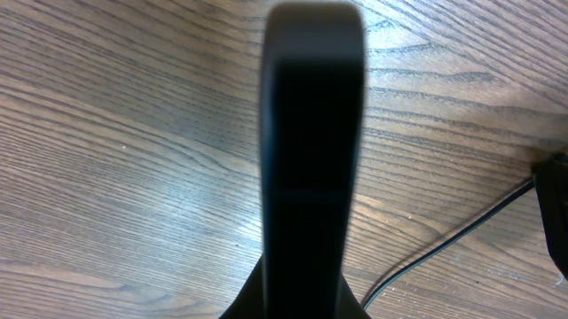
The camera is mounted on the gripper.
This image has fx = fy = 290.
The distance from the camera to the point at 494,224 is 10.0 inches.
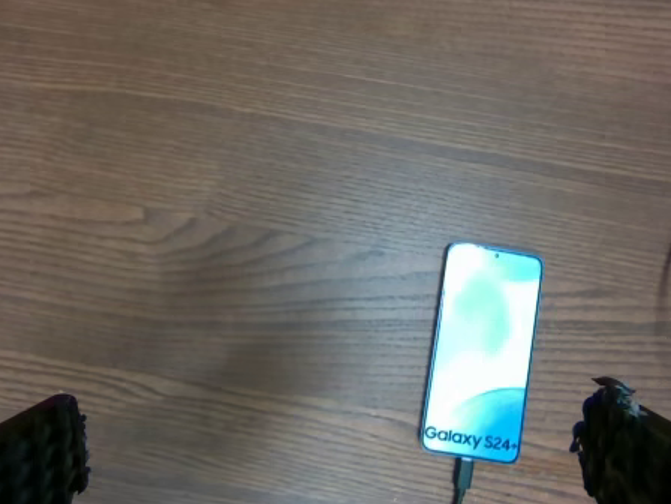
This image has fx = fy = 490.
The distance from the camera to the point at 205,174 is 14.7 inches.
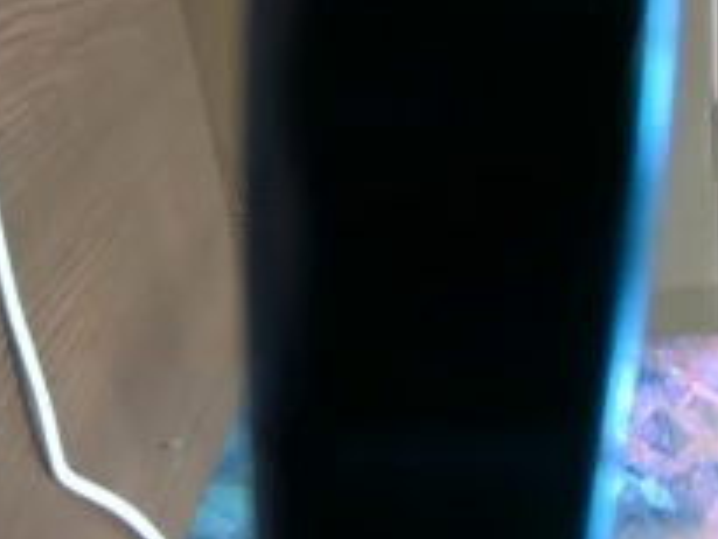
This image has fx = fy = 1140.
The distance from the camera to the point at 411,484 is 2.0 inches.
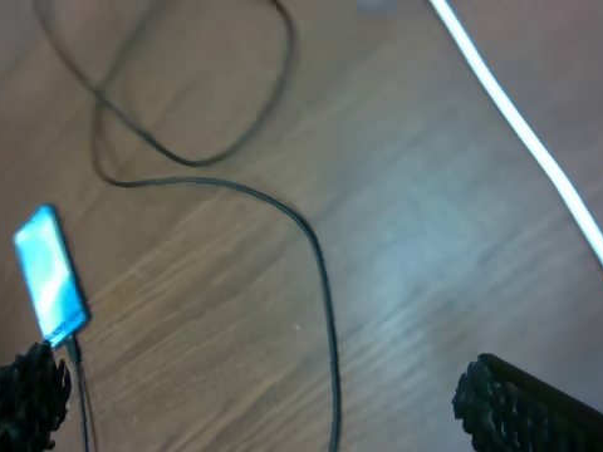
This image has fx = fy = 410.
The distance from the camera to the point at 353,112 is 12.7 inches.
